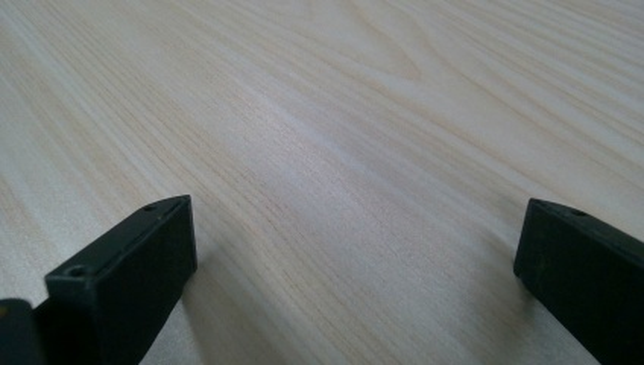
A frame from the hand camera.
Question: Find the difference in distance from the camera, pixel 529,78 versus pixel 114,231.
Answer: About 7.0 centimeters.

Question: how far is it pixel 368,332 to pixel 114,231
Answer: I'd say 6.6 centimeters.

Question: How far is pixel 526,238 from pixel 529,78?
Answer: Somewhere around 8.2 centimeters.

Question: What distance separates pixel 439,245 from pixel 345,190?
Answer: Just about 3.3 centimeters.

